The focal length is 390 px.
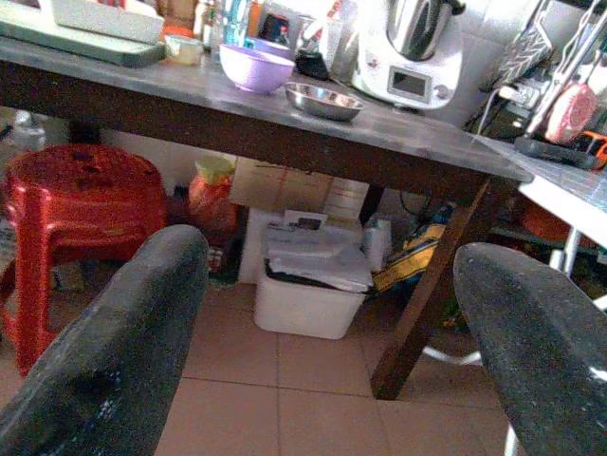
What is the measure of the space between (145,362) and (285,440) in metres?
0.97

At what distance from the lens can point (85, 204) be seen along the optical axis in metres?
0.75

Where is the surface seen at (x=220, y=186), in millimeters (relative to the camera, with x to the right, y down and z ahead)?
(-274, -128, 1218)

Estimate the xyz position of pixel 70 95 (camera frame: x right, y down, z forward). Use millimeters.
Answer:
(-365, -203, 591)

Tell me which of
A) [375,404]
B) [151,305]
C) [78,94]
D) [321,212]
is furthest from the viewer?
[321,212]

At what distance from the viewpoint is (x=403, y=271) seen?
1.20 metres

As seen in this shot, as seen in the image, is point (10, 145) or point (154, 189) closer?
point (154, 189)

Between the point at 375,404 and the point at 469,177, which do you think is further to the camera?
the point at 375,404

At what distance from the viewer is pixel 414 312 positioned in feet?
3.05

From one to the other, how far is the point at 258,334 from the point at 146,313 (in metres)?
1.15

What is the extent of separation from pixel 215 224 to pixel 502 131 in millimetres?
922

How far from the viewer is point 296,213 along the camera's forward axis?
1184 mm

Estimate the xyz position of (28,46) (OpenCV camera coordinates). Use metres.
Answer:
(-0.433, -0.282, 0.598)

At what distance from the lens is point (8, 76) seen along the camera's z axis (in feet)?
1.88

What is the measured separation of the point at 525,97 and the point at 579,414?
1223mm

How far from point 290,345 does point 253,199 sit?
17.92 inches

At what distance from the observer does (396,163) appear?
27.57 inches

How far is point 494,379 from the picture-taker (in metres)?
0.09

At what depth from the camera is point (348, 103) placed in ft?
2.46

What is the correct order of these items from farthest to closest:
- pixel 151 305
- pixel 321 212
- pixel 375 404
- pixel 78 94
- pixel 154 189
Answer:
pixel 321 212 → pixel 375 404 → pixel 154 189 → pixel 78 94 → pixel 151 305

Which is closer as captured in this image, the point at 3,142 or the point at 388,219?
the point at 3,142

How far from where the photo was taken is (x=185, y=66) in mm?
779

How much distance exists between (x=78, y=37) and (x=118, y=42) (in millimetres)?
77
